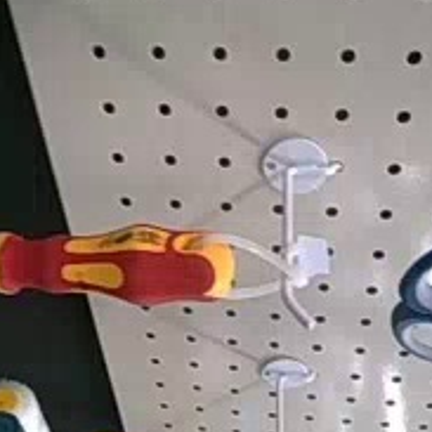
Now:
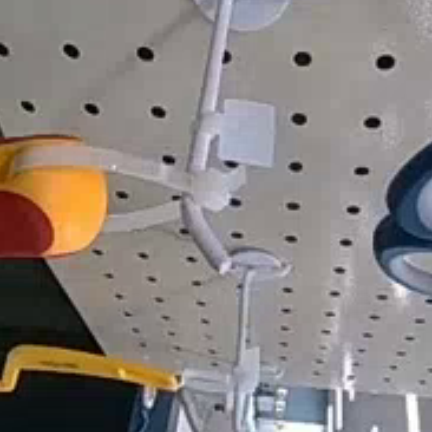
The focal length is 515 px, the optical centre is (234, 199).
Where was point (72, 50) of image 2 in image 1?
[176, 204]
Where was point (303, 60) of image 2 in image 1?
[332, 212]
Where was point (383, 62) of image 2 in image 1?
[384, 214]
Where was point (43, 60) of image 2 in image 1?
[156, 210]
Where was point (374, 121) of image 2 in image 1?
[379, 253]
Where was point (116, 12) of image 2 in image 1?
[212, 181]
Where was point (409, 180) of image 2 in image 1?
[409, 279]
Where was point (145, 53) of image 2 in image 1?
[226, 206]
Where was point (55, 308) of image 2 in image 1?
[96, 423]
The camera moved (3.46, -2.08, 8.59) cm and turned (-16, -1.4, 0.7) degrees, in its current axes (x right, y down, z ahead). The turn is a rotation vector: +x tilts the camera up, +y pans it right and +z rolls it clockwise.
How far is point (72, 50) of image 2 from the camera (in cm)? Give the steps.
In image 1: (176, 204)
Lens distortion: small
Without the rotation = (176, 204) rotated by (16, 1.4, -0.7) degrees = (186, 58)
Disparity in x = 186 - 72 = 114 px
Pixels from centre = 186 - 234 = -48 px
Depth = (focal length · move right - pixels from centre · move ahead) / disparity = (515 · 3.46 - (-48) · 8.59) / 114 = (1781.9 - (-412.32)) / 114 = 2194.22 / 114 = 19.2 cm
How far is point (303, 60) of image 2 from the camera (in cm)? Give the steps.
In image 1: (332, 212)
Lens distortion: small
Without the rotation = (332, 212) rotated by (16, 1.4, -0.7) degrees = (348, 64)
Disparity in x = 348 - 303 = 45 px
Pixels from centre = 348 - 234 = 114 px
Depth = (focal length · move right - pixels from centre · move ahead) / disparity = (515 · 3.46 - 114 · 8.59) / 45 = (1781.9 - 979.26) / 45 = 802.64 / 45 = 17.8 cm
